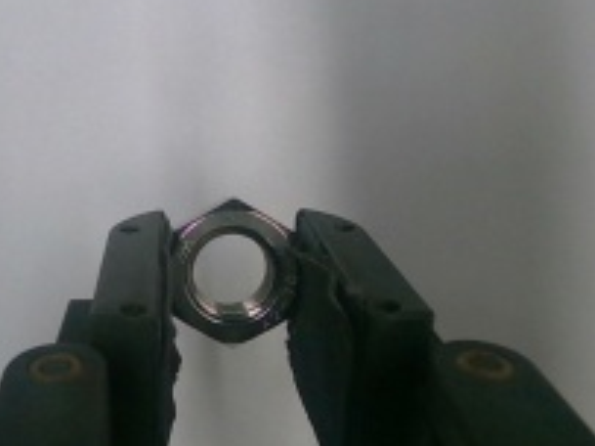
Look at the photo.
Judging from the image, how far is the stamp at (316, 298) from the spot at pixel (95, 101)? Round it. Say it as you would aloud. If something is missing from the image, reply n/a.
n/a
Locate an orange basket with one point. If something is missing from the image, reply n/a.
n/a
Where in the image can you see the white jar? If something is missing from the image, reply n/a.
n/a
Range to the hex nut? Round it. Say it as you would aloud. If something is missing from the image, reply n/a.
Thirteen centimetres.
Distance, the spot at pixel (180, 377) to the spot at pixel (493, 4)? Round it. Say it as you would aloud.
Eleven centimetres.
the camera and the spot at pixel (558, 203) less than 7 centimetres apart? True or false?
False.
